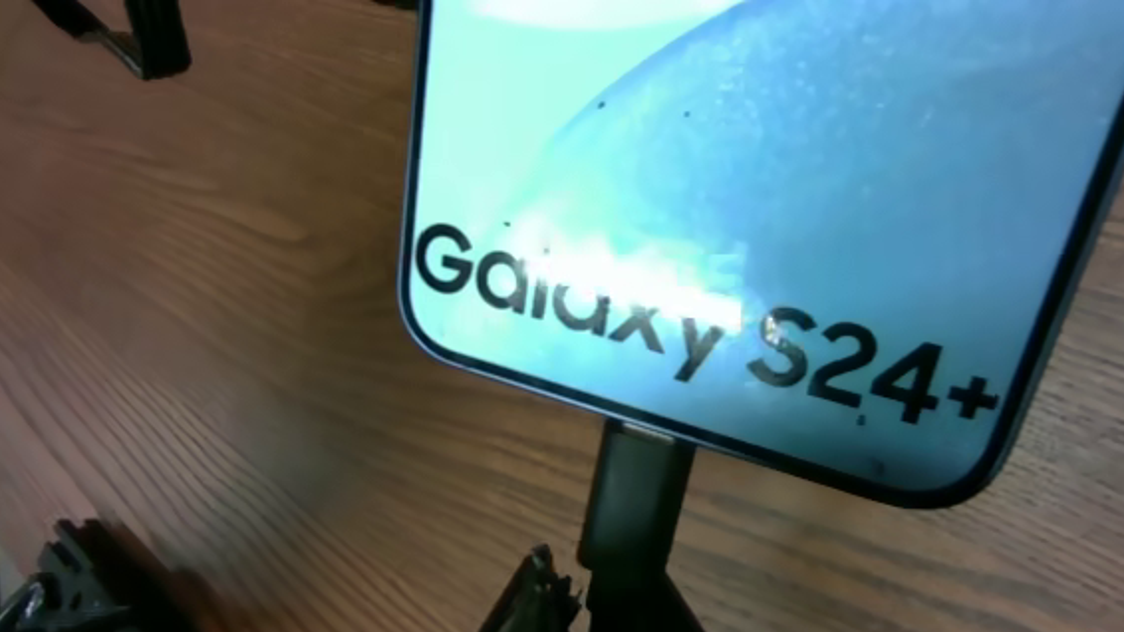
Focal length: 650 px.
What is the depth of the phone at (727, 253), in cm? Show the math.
Real size ≈ 7.3 cm
Edges: (402, 253), (1087, 253)
Size in the image = 1087 − 402 = 685 px
Depth = focal length × real size / size in the image = 650 × 7.3 / 685 = 6.9 cm
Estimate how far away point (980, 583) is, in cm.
19.5
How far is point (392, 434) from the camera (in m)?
0.298
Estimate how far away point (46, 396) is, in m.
0.424
